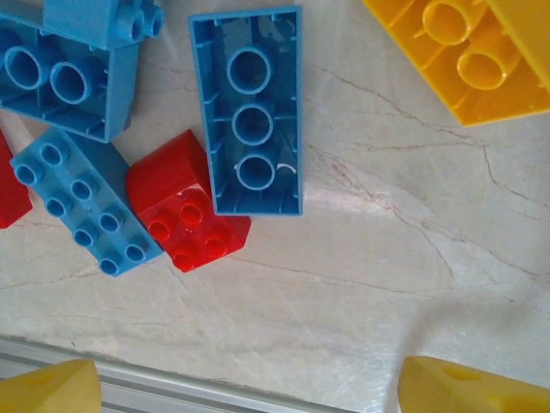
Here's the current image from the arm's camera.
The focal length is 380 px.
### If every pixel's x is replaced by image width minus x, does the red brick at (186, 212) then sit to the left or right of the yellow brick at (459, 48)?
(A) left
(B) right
(B) right

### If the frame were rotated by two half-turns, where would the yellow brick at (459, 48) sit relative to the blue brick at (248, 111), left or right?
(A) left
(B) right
(B) right

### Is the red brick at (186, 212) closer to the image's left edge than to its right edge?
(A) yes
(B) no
(A) yes

